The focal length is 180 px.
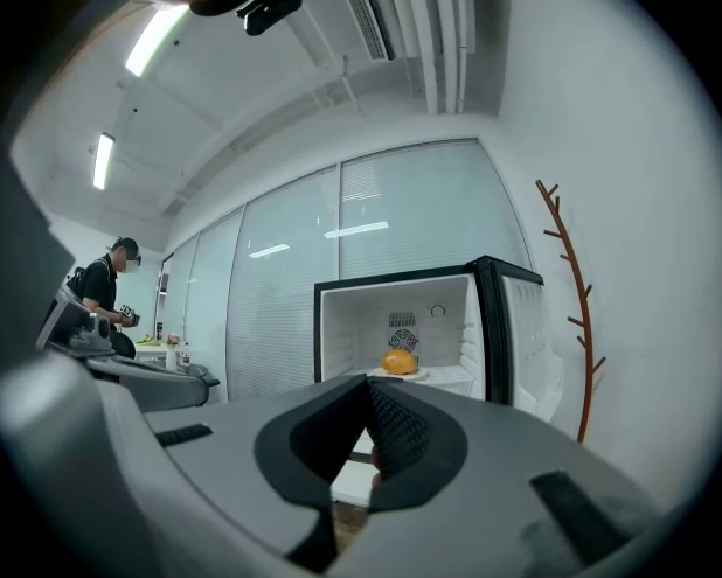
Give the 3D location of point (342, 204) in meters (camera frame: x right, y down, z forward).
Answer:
(-0.123, -0.569, 1.116)

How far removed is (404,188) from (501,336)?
3.359ft

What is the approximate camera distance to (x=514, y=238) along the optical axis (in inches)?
28.78

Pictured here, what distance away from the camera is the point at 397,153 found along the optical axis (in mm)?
1072

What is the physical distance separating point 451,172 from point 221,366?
2.295m

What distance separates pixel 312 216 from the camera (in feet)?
3.879

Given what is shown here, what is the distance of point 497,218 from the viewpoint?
779 millimetres

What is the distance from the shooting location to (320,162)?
1277 mm

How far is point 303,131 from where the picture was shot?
1.515 meters

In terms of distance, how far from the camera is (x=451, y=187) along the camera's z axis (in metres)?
0.897

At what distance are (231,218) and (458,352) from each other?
224.3 centimetres

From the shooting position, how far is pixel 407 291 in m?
0.444

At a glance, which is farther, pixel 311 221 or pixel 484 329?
pixel 311 221

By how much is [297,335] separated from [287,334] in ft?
0.254

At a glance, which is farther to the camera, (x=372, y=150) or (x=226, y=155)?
(x=226, y=155)

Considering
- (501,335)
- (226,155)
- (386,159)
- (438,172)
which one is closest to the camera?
(501,335)

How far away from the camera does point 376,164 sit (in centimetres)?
110.8

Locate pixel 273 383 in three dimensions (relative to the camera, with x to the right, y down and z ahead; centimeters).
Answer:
(-58.4, 63.3, 102.6)

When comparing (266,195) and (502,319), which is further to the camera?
(266,195)

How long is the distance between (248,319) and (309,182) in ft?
3.893

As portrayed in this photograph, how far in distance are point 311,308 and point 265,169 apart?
1.666 meters

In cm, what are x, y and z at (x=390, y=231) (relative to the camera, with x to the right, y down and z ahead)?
(16.9, -32.7, 96.5)

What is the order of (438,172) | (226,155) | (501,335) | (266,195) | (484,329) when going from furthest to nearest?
(226,155) → (266,195) → (438,172) → (484,329) → (501,335)
